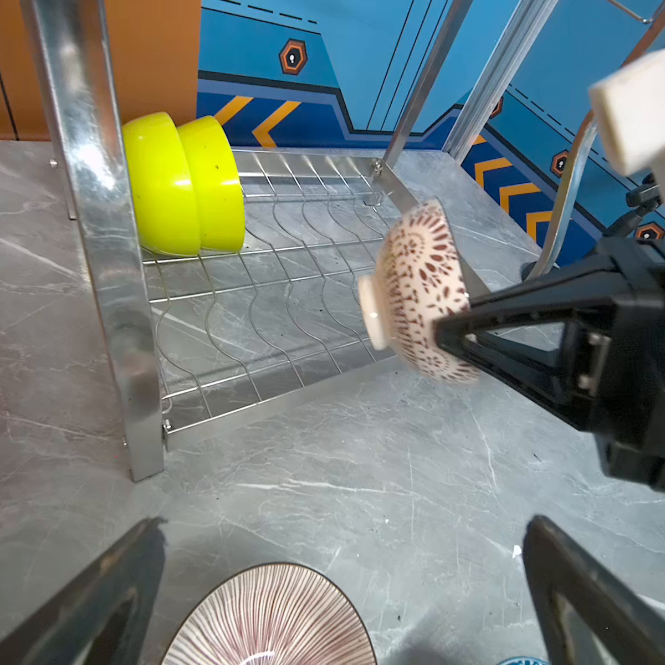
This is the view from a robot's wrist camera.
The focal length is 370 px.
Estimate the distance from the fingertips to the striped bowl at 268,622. roughly 0.176 m
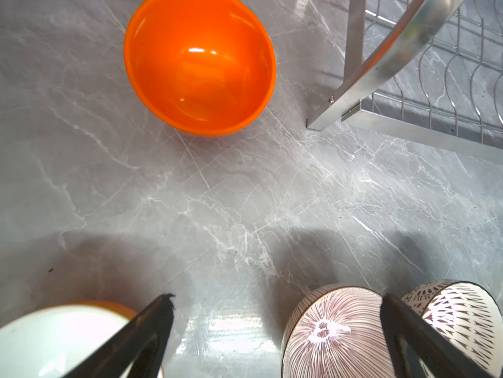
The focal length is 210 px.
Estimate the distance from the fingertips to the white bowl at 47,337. roughly 0.179 m
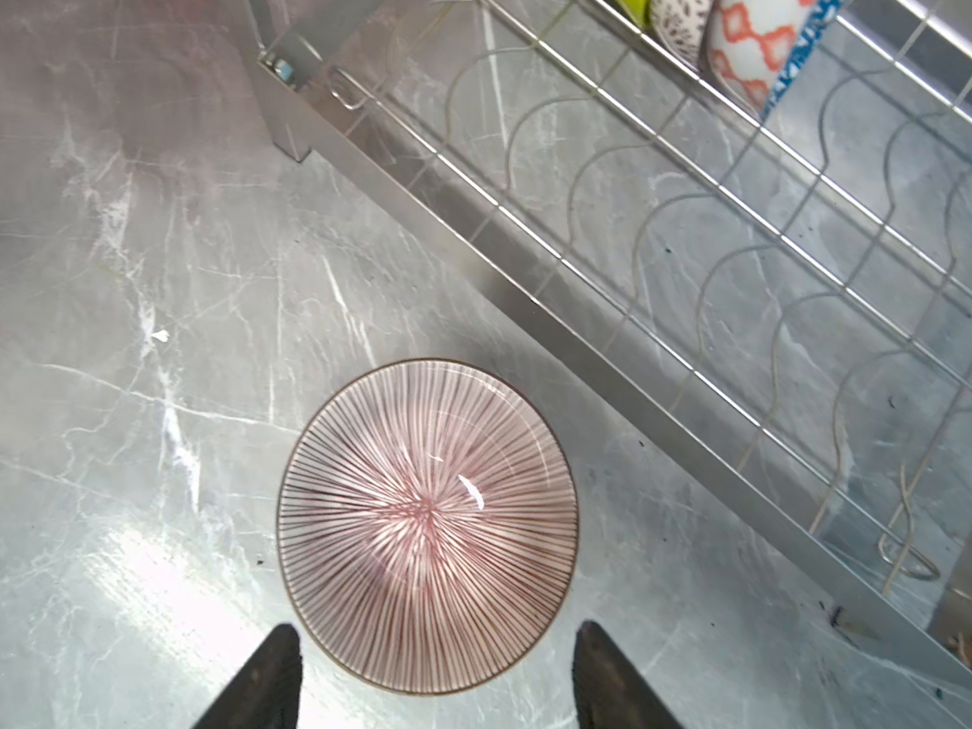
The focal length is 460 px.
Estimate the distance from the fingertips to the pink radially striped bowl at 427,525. roughly 0.130 m
